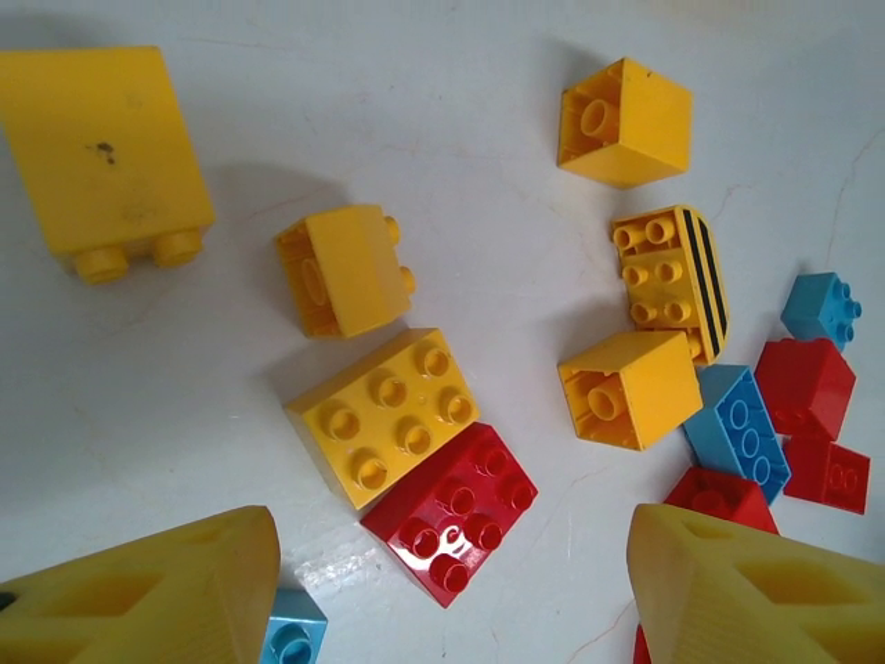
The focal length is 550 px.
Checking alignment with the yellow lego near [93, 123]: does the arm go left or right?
Hmm, left.
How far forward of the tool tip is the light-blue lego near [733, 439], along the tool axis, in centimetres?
Around 12.7 cm to go.
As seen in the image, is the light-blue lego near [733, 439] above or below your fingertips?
In the image, the light-blue lego near [733, 439] is above the fingertips.
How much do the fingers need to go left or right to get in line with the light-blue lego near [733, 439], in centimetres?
It comes to 12.6 cm right.
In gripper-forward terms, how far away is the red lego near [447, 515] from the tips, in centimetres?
About 5.5 cm.
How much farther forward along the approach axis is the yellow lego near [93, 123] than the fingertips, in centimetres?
I'd say 4.6 cm.
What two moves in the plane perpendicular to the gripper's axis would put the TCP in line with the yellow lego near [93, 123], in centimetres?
Go 7.2 cm left and 6.3 cm up.
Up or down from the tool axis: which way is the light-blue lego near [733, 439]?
Move the gripper down.
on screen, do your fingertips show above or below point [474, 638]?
In the camera image, the fingertips are above point [474, 638].
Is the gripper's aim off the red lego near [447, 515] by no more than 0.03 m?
nope
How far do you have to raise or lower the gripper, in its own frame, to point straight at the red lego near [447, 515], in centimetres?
Shift 4.9 cm down.
